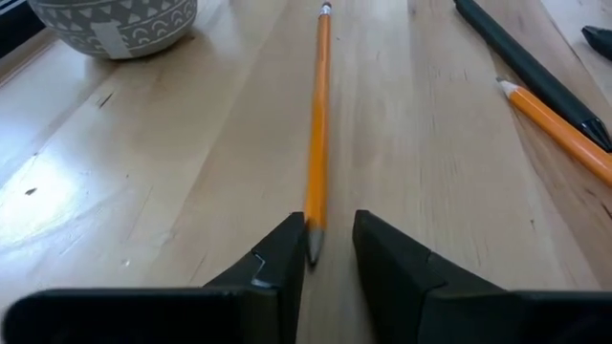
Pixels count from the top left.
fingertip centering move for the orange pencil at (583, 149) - Right by 8 centimeters, then up by 3 centimeters
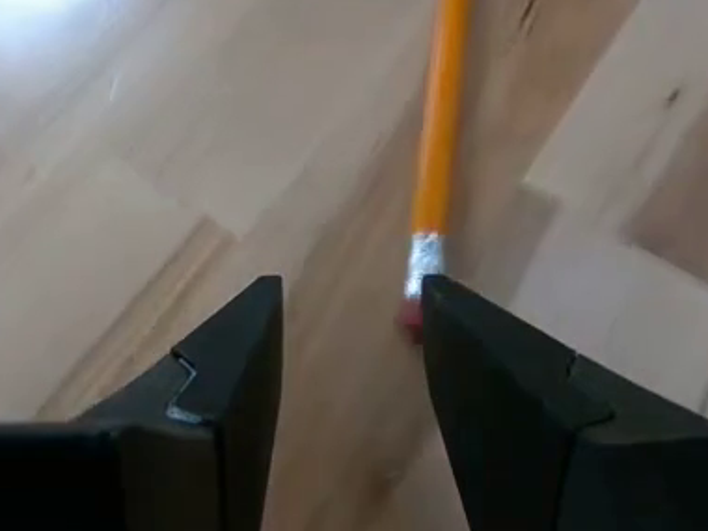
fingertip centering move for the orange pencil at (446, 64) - Right by 3 centimeters, then up by 4 centimeters
